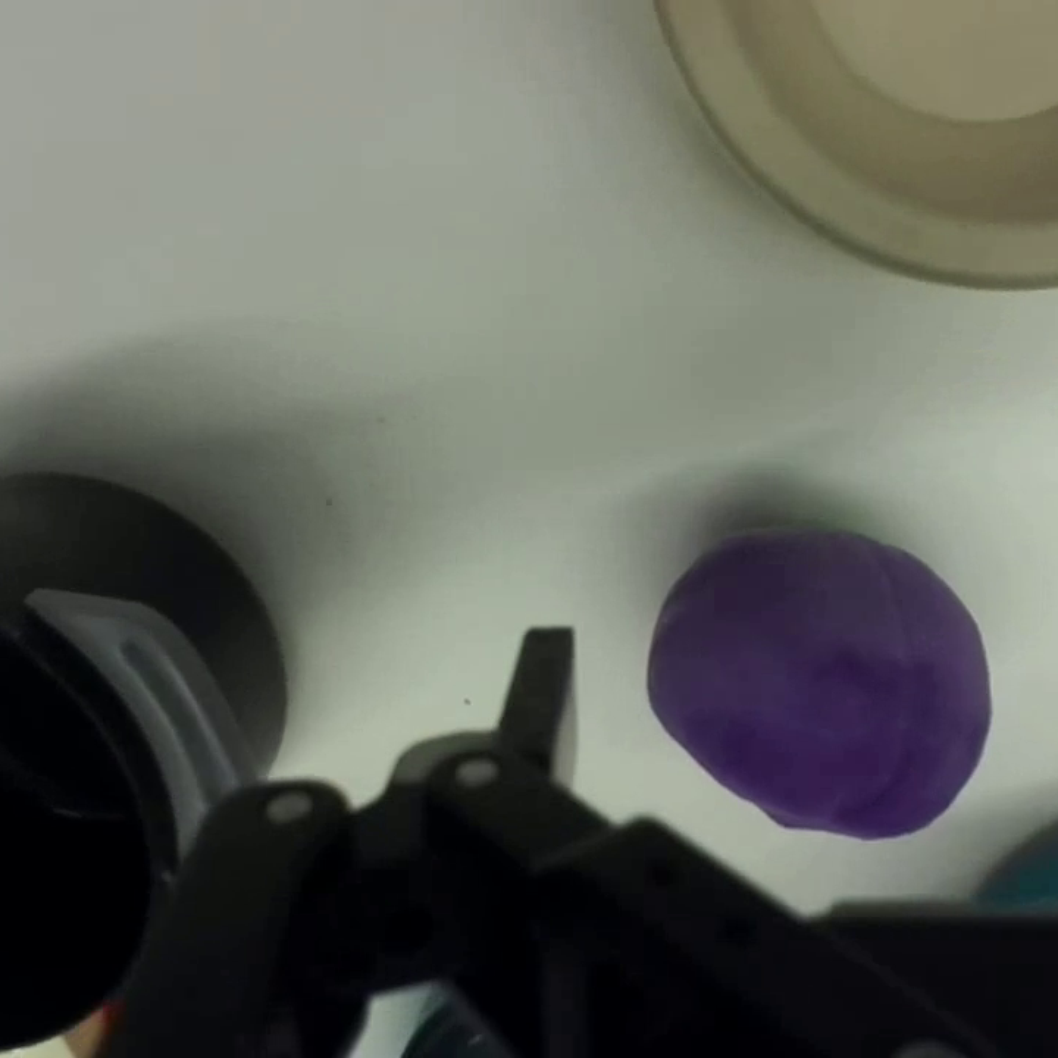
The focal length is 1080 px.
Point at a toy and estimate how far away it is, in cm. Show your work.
Location: (820, 682)
Opposite edges: (650, 653), (990, 707)
Size in the image = sqrt((990 - 650)**2 + (707 - 653)**2) = 344 px
Physical size ~ 7.5 cm
Distance = focal length * physical size / size in the image = 1080 * 7.5 / 344 = 23.5 cm
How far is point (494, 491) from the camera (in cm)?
27.8
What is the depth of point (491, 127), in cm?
25.1
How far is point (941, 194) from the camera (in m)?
0.226
